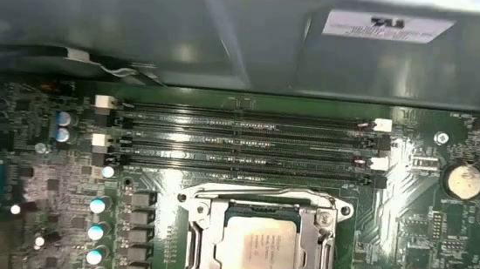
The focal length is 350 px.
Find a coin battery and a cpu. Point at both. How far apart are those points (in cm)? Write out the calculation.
Coin battery: pixel (462, 178), depth: about 19.8 cm
Cpu: pixel (255, 249), depth: about 19.5 cm
Difference in the image plane: about 12.6 cm
Depth difference = 19.8 - 19.5 = 0.3 cm
Straight-line distance = sqrt(difference in the image plane^2 + depth difference^2) = sqrt(12.6^2 + 0.3^2) = 12.6 cm
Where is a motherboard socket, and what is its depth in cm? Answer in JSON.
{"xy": [194, 243], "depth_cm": 19.7}
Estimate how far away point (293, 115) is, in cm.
20.0
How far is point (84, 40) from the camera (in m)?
0.133
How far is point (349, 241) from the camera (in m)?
0.204
